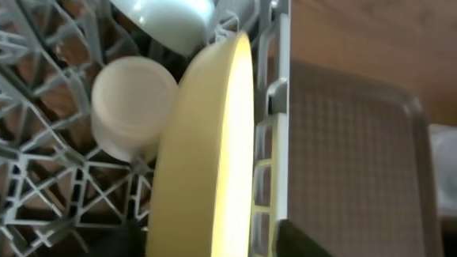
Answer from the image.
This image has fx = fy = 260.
### Measure how far the white bowl at <173, 20> is from the gripper's fingertips.
A. 7 cm
B. 2 cm
C. 3 cm
D. 16 cm
D. 16 cm

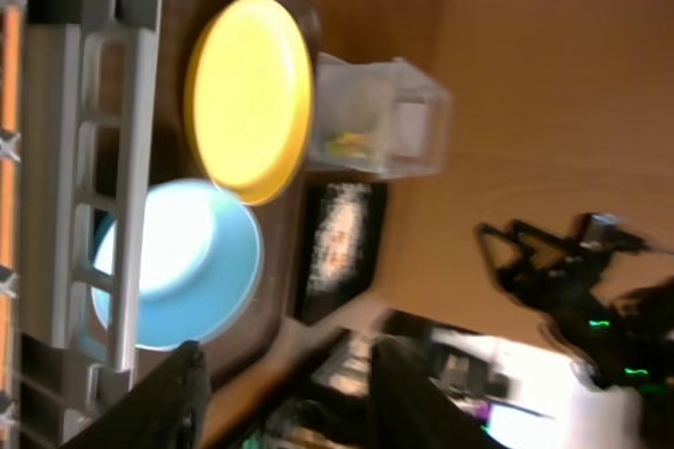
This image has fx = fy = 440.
### Measure how far the light blue bowl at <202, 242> is from the gripper's fingertips.
A. 18 cm
B. 46 cm
C. 29 cm
D. 73 cm
C. 29 cm

